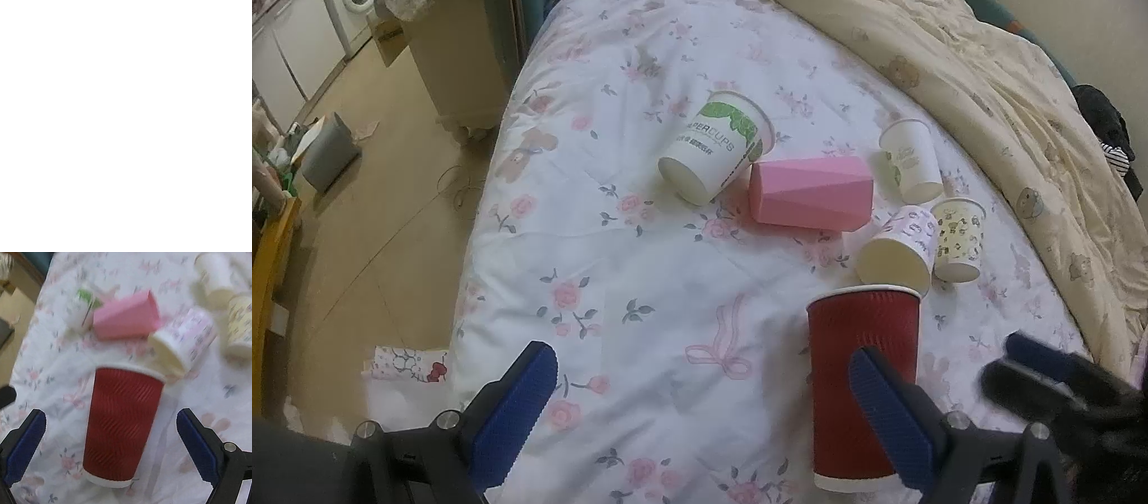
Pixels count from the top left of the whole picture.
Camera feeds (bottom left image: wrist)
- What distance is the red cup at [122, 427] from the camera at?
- 173 millimetres
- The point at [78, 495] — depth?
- 203 millimetres
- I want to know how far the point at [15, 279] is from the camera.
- 693 millimetres
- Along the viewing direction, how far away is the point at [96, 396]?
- 189 millimetres
